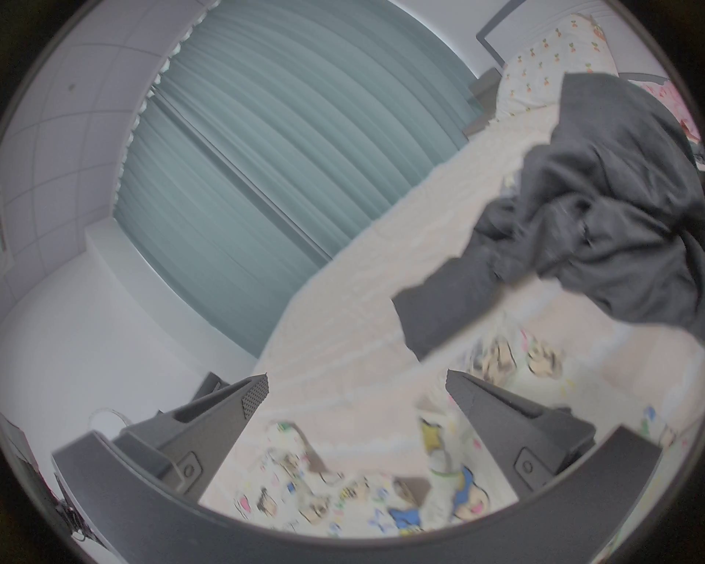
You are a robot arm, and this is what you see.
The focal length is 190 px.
Does the spot at pixel (x=251, y=220) appear deeper in the image than the spot at pixel (x=453, y=441)? Reply YES or NO. -> YES
Is the spot at pixel (x=380, y=147) more remote from the camera than the spot at pixel (x=274, y=234)? Reply YES or NO. -> NO
Give an estimate of the distance between the spot at pixel (x=453, y=441) and the spot at pixel (x=251, y=220). (in metres) No need to be exact. Number only. -> 1.58
How far away from the viewer does the spot at pixel (x=524, y=231) sit in metres? No need to be exact. Number only. -> 0.12
What is the depth value of the spot at pixel (x=392, y=138) in metres? No need to be exact. Number only. -> 1.00
Checking: how far is the spot at pixel (x=324, y=393) from my camera right now in metres? No need to be exact. Number only. -> 0.30
